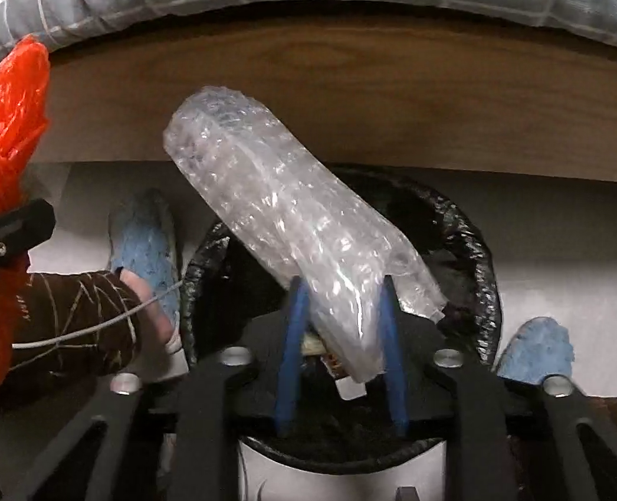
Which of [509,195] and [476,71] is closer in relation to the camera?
[476,71]

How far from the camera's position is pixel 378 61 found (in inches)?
7.63

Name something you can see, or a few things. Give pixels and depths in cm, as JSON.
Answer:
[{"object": "black bag", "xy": [478, 263], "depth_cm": 28.6}]

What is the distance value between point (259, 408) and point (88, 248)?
2.495 ft

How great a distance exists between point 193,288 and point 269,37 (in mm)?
226

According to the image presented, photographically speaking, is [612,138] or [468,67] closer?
[468,67]

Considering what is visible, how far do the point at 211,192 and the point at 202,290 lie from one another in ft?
0.694

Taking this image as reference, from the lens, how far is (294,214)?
122 millimetres

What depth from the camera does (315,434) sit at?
0.314 m

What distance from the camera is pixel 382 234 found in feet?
0.422

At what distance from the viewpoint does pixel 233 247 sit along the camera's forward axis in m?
0.334

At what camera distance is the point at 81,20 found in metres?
0.152

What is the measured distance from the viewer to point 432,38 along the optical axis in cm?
16.8

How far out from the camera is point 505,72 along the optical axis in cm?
18.0

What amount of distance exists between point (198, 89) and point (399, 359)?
0.781 feet

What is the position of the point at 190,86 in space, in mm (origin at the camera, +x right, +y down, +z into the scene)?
(-90, -117, 239)

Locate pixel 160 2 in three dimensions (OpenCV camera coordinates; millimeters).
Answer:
(-78, -120, 140)

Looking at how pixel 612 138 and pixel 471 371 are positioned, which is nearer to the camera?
pixel 471 371
